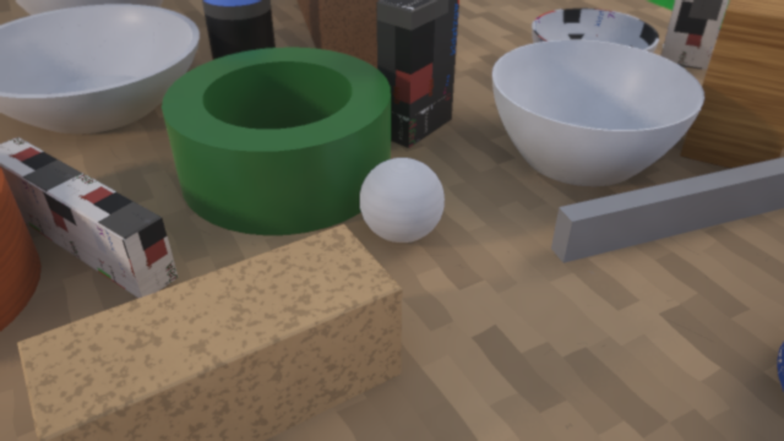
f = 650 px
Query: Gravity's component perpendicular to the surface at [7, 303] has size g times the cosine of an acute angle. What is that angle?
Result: 90 degrees
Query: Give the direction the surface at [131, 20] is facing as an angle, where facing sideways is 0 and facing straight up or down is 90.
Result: 28 degrees
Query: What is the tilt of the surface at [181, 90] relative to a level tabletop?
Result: 0 degrees
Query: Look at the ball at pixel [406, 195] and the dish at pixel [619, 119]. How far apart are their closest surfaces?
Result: 5.6 cm
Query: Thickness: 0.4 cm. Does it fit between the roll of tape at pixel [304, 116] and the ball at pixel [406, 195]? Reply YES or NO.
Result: YES
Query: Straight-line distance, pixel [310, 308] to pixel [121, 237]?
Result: 9.6 cm
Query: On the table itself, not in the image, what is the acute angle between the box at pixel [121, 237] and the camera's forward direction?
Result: 54 degrees
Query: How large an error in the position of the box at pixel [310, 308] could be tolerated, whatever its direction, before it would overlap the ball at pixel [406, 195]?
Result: 3.7 cm
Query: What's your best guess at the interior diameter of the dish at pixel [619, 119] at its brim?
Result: 10.7 cm
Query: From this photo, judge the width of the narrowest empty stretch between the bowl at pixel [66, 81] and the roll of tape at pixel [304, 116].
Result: 2.6 cm
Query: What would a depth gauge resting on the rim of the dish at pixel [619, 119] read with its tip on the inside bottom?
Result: 4.4 cm
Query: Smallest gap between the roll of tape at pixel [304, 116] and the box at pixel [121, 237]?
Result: 3.6 cm
